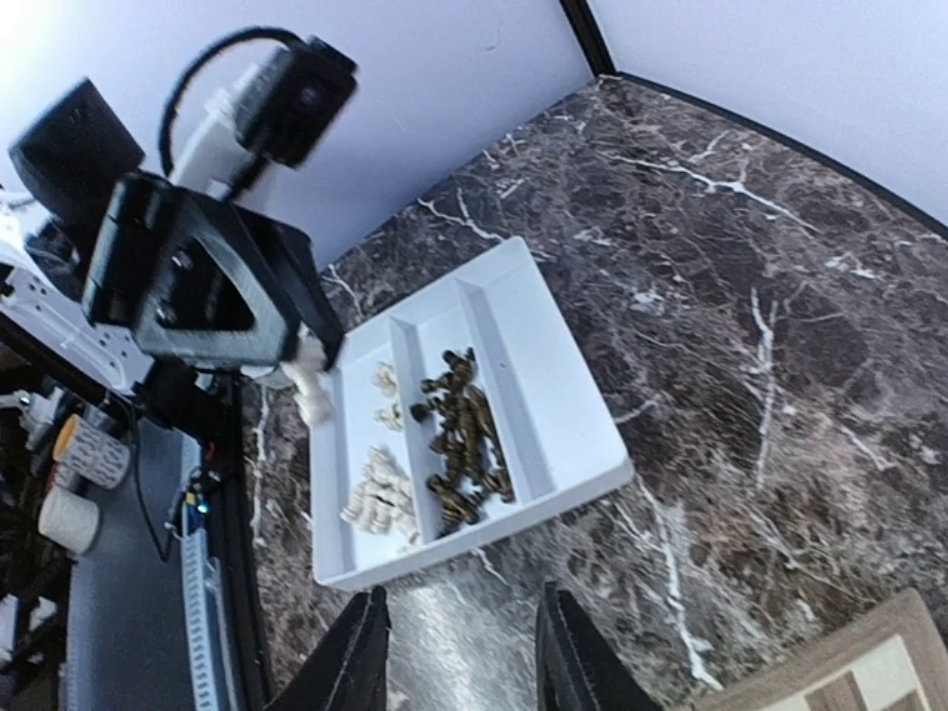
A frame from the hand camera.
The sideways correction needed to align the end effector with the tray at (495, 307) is 0.033 m right.
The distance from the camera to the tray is 0.499 m.
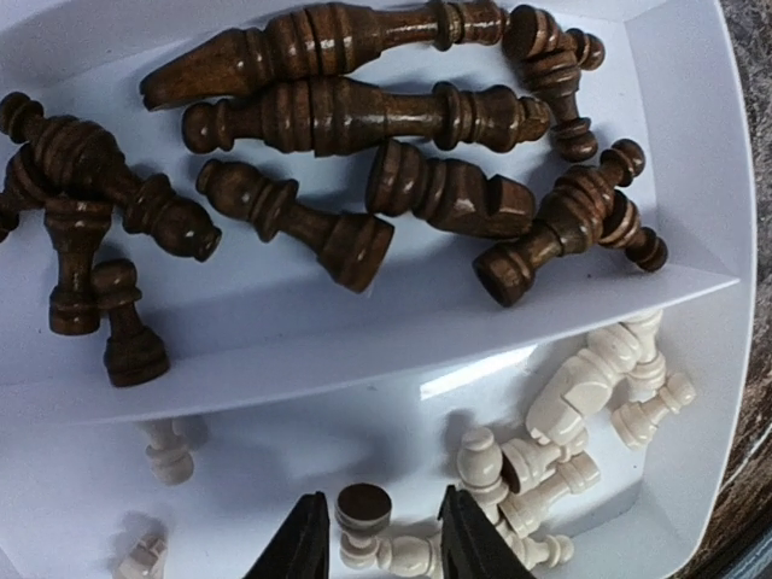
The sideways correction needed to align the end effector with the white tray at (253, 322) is 0.031 m left.
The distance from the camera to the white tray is 0.094 m.
